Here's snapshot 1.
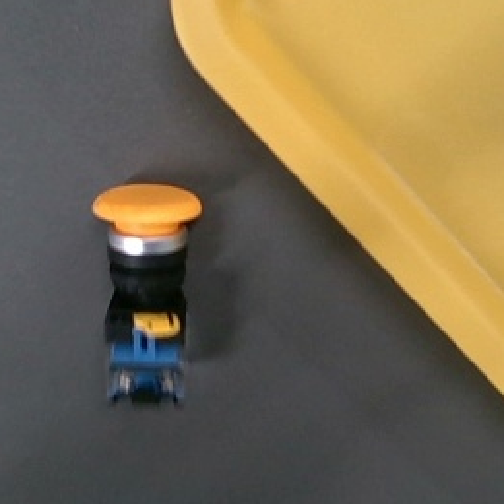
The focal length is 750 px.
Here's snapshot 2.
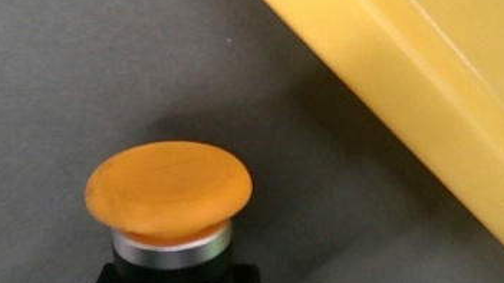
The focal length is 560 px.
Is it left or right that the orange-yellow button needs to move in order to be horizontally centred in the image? right
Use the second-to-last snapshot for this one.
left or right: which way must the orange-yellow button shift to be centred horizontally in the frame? right
